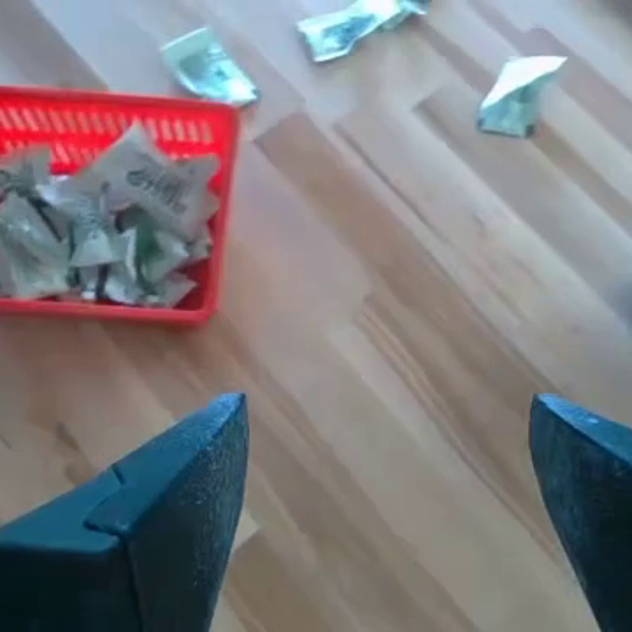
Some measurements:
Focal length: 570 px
Is the packet at (206, 71) on the left or right of the gripper as seen in the photo? Reply in plain English.
Left.

Along the gripper's forward direction, how far do the fingertips have left to the packet at (206, 71)? Reply in plain English.
0.292 m from the fingertips.

